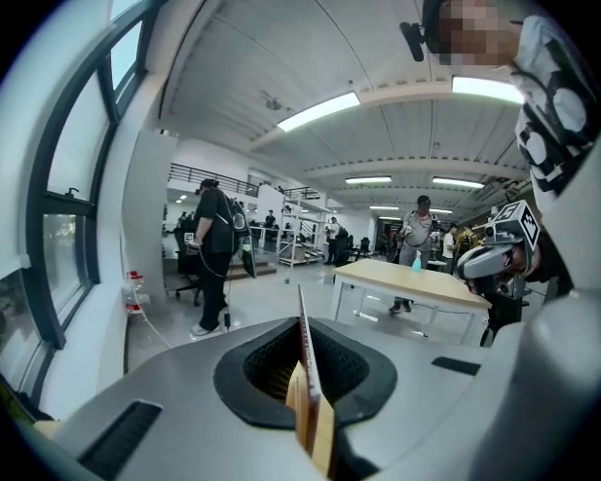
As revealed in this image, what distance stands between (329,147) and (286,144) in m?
0.92

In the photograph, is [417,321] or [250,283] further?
[250,283]

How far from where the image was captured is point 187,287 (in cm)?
158.0

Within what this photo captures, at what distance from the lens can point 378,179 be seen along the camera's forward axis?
128.68 inches

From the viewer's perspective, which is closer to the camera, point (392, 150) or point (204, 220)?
point (204, 220)

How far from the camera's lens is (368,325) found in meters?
1.52

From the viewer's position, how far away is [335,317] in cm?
96.8

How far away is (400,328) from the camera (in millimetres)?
1441

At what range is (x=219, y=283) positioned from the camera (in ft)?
3.83

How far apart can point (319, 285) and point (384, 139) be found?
3.03 meters

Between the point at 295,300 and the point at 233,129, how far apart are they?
10.880ft

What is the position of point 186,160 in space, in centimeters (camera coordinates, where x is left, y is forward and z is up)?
(541.2, 559.0, 393.6)

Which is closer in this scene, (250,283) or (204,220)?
(204,220)

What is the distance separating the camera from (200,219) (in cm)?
109.7

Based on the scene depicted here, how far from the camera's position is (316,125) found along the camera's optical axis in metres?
2.22

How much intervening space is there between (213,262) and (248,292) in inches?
43.03

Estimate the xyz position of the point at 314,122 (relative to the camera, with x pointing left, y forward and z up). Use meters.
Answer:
(-0.231, 2.149, 2.015)

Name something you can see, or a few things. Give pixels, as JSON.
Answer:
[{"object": "card stand", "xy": [302, 320]}]
